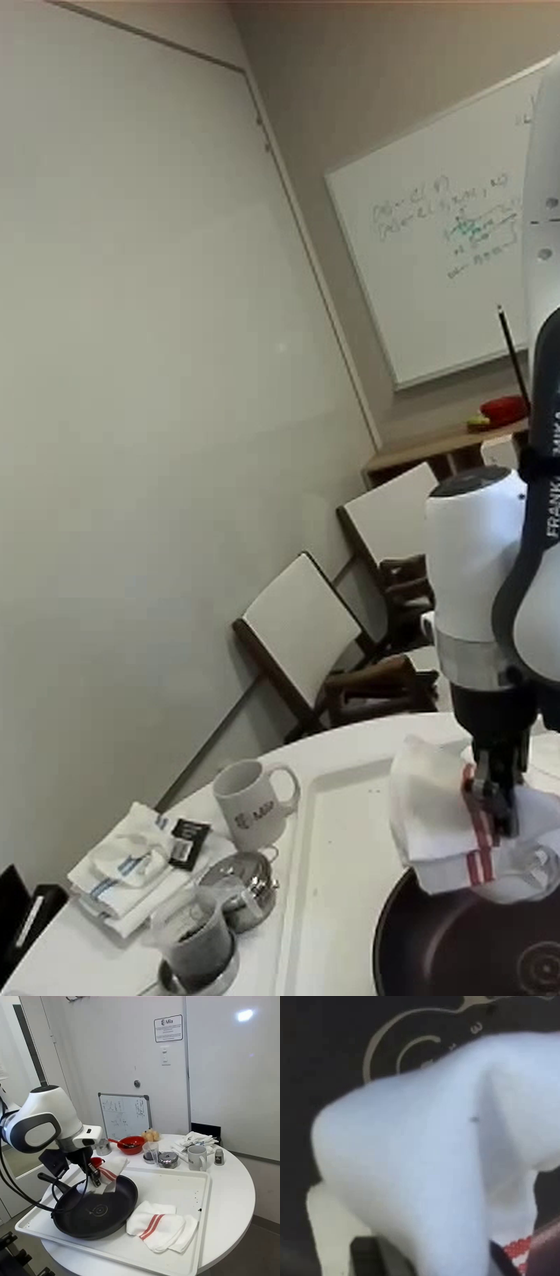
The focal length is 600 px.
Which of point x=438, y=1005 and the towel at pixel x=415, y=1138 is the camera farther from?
point x=438, y=1005

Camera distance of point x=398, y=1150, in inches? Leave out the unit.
5

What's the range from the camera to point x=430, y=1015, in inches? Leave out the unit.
11

